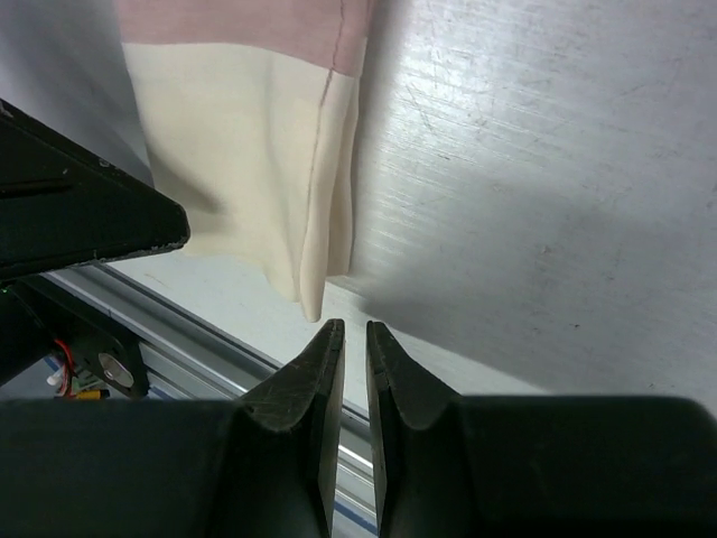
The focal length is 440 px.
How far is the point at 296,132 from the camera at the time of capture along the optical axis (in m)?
0.121

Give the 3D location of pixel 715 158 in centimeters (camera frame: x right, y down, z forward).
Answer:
(7.1, -2.2, 8.7)

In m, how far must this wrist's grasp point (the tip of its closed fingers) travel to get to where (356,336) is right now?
0.021

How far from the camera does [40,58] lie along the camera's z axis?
17.3 cm

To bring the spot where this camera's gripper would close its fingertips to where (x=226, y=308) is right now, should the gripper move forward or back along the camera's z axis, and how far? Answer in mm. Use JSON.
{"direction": "forward", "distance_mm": 54}

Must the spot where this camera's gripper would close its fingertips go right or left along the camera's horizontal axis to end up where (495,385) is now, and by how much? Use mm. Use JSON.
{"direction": "right", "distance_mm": 50}

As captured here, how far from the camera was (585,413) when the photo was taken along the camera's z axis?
0.109 feet

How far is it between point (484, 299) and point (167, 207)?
4.18 inches

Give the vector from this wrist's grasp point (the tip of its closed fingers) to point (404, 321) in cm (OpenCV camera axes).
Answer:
(2.0, 0.0, 0.3)

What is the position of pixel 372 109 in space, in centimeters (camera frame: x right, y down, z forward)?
(0.4, -4.2, 11.7)

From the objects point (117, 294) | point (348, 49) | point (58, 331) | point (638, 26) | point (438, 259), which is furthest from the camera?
point (58, 331)

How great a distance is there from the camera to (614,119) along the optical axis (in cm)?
9.2

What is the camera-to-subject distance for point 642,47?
0.083 metres

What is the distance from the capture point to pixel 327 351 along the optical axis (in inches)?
4.39

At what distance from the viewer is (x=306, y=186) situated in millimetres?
128

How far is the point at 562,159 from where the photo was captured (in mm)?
101

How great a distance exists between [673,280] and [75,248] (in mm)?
163

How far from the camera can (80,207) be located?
0.133 m

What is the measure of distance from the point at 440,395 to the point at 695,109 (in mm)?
74

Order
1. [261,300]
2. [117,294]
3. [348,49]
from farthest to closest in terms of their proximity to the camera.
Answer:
[117,294], [261,300], [348,49]

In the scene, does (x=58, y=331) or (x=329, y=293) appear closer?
(x=329, y=293)

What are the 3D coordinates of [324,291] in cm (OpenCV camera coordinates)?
(-1.2, 0.9, 16.4)

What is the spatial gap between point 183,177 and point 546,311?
0.430 feet

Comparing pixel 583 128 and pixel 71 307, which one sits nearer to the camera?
pixel 583 128

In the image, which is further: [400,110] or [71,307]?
[71,307]

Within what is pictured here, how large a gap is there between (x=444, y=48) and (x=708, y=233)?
7.1 cm

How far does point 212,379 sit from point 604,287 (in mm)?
208
